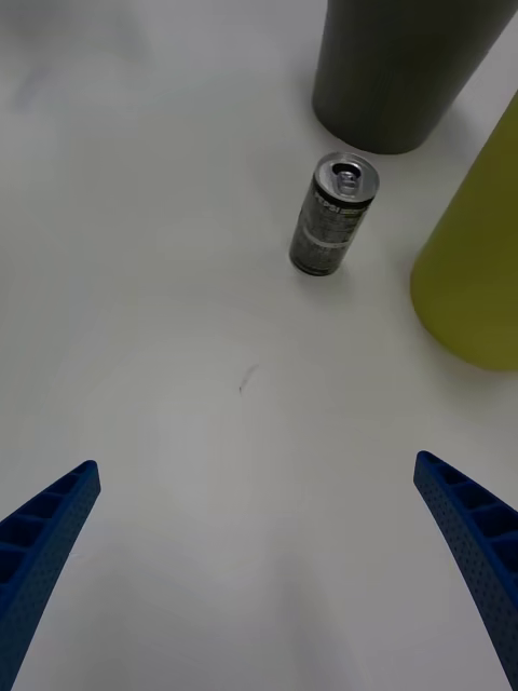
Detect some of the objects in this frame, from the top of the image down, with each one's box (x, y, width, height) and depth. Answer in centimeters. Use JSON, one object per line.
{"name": "dark gray cup", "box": [313, 0, 205, 153], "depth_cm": 41.1}
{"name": "yellow cup", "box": [411, 93, 107, 277], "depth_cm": 33.9}
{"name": "silver soda can", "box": [289, 153, 90, 123], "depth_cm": 32.4}

